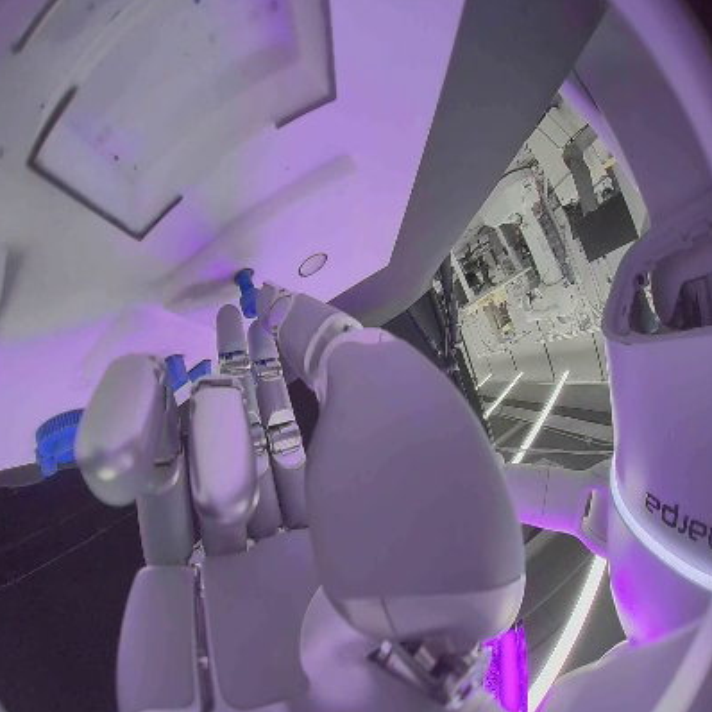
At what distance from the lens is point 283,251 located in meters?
0.14

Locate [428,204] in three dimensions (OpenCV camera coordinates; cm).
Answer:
(6.5, -10.6, 19.4)

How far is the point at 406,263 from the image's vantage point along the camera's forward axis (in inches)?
12.22

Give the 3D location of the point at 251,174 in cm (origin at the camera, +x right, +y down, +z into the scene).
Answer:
(-3.9, -5.8, 7.9)

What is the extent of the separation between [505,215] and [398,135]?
8.764 feet

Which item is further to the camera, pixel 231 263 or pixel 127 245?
pixel 231 263

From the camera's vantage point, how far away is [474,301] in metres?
2.85

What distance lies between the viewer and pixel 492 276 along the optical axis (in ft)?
9.94

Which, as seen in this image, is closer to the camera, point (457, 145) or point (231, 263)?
point (231, 263)

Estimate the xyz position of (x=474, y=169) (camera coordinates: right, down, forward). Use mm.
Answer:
(106, -131, 177)

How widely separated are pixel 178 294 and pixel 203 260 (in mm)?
23

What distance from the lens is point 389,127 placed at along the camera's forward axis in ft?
0.32

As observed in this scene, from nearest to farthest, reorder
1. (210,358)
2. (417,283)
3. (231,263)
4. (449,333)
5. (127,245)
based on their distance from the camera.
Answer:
(127,245), (231,263), (210,358), (417,283), (449,333)

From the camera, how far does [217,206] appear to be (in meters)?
0.08

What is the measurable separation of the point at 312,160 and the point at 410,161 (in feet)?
0.23

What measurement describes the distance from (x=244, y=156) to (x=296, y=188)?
0.03 metres

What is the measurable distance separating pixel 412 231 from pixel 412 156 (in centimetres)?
10.1

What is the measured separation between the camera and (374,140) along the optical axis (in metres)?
0.10

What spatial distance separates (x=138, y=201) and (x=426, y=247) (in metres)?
0.31

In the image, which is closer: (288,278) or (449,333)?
(288,278)

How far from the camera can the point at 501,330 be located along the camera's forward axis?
10.177 ft

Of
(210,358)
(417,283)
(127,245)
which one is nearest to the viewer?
(127,245)

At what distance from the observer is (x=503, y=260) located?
115.11 inches
